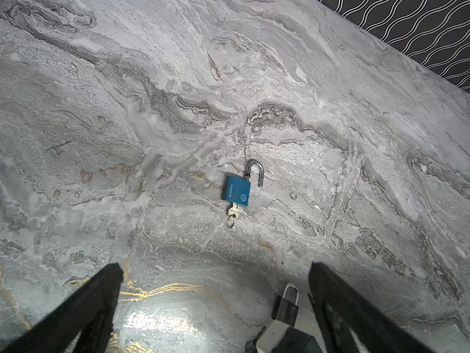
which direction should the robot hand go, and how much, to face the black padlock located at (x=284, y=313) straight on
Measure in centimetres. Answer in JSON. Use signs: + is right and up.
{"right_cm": 9.4, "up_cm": -19.7}

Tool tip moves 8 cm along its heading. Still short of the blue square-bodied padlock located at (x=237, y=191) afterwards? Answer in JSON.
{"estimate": true}

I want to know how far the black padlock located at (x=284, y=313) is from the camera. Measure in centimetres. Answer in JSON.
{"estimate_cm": 26.5}

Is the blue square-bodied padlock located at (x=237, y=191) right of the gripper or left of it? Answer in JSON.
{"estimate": "right"}

